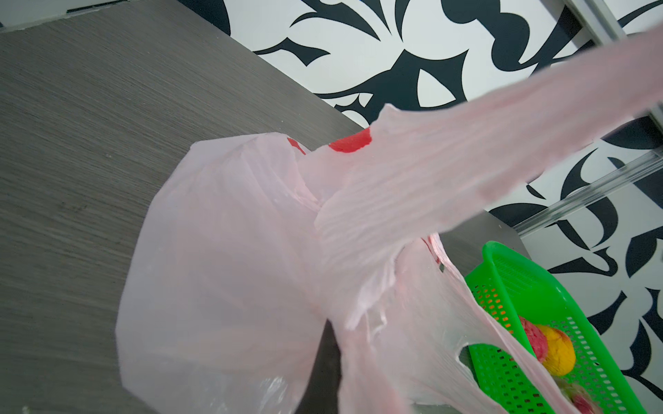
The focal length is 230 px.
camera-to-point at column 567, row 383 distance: 35 cm.
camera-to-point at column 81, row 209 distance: 19 cm.
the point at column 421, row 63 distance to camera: 53 cm.
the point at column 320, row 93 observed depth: 57 cm.
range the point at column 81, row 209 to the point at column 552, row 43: 80 cm.
